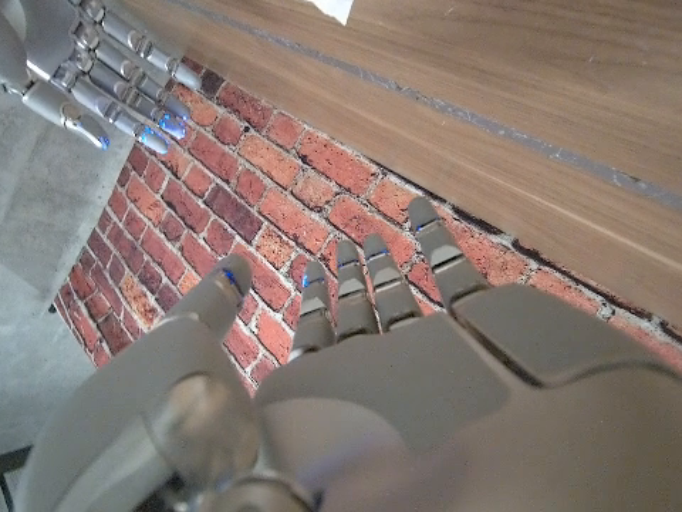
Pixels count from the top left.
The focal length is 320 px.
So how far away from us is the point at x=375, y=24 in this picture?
Maybe 316 millimeters.
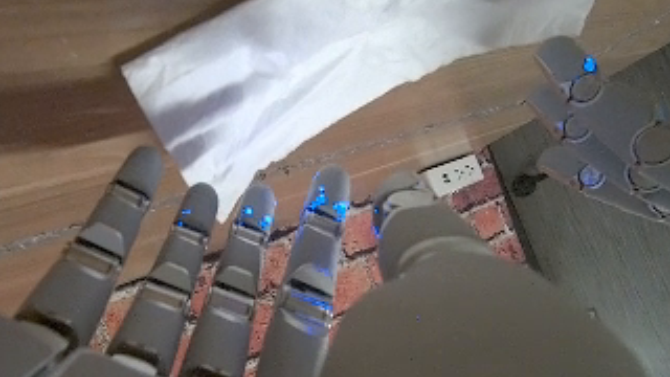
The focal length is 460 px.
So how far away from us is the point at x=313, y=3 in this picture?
Maybe 164 millimeters.
